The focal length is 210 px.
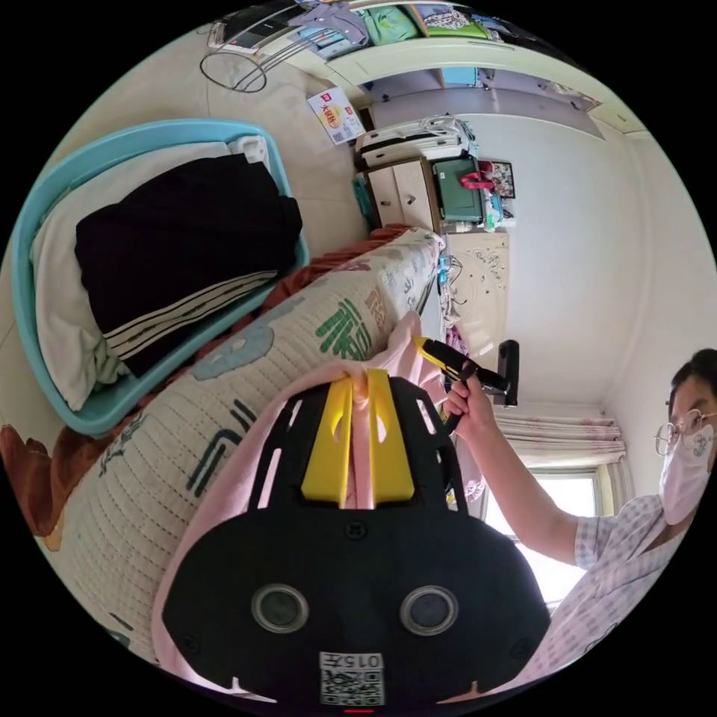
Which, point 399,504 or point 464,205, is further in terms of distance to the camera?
point 464,205

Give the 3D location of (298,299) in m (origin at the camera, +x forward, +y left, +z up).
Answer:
(0.221, 0.070, 0.074)

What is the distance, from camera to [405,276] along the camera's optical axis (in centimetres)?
48.8

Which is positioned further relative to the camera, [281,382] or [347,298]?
[347,298]

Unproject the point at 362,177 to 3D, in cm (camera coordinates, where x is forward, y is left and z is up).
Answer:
(93.9, -1.0, 111.6)

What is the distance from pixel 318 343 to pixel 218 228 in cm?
21.4

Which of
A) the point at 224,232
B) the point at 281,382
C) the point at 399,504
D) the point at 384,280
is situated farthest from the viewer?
the point at 384,280

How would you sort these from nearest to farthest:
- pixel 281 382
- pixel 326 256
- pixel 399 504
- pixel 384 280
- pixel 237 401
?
1. pixel 399 504
2. pixel 237 401
3. pixel 281 382
4. pixel 384 280
5. pixel 326 256

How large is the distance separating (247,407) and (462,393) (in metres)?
0.286

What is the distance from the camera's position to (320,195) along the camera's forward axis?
2.373 ft

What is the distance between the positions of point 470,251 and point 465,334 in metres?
0.725

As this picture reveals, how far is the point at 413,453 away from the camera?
73mm

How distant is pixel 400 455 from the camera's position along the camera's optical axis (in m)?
0.073

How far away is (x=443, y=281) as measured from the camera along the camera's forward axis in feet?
3.734

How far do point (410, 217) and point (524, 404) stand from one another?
223.4 cm

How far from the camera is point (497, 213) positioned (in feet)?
3.237

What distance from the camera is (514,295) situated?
144.6cm

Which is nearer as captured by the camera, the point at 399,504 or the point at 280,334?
the point at 399,504

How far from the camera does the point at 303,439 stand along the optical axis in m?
0.078

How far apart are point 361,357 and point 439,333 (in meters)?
1.007

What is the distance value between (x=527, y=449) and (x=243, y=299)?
228.7 centimetres

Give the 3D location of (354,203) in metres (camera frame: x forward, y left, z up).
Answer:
(0.969, 0.036, 0.913)

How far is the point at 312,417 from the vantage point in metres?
0.088
